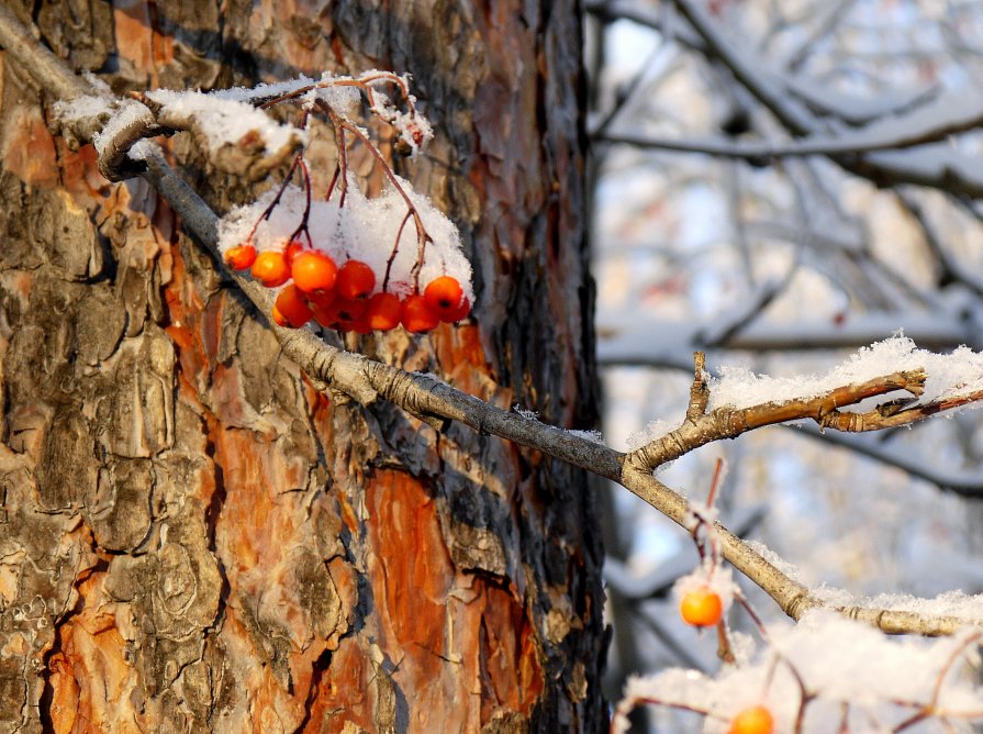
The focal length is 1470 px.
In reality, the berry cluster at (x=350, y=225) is 2.7 inches wide.
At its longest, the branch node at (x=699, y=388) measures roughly 0.6 inches.
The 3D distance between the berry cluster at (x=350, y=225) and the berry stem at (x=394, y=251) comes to 0.5 inches.
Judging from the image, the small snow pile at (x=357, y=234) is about 2.5 inches long.
